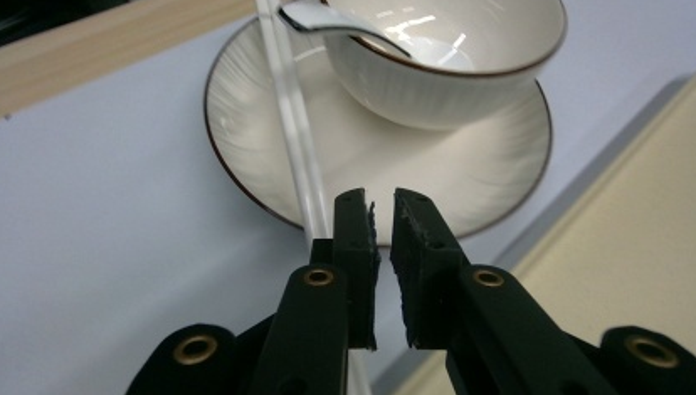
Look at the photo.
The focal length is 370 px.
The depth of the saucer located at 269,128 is 0.20 m.
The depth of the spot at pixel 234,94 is 0.20 m.
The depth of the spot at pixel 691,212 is 0.21 m.
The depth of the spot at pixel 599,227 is 0.20 m.
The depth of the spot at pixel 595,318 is 0.17 m.
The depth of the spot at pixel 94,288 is 0.17 m.
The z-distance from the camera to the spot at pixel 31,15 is 1.14 m.
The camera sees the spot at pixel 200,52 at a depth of 0.24 m.
